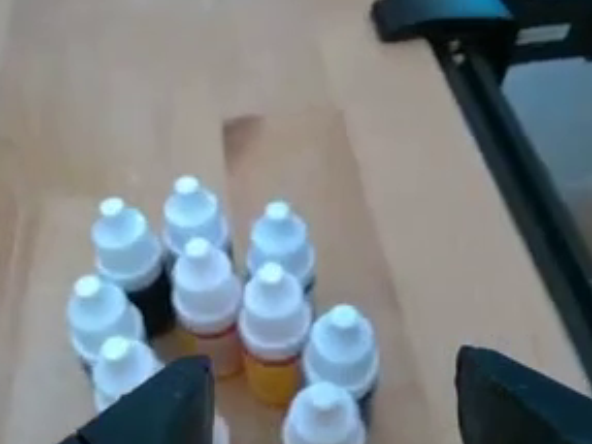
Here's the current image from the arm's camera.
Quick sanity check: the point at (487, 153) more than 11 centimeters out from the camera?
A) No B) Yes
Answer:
B
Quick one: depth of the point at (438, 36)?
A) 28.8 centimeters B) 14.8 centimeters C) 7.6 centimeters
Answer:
A
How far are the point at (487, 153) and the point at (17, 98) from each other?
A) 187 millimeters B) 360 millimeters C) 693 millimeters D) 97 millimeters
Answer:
A
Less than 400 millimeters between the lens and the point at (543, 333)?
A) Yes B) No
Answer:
A
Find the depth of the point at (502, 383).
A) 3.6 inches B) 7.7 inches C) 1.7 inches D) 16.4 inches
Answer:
A
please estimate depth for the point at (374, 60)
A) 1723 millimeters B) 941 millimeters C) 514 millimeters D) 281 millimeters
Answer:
D
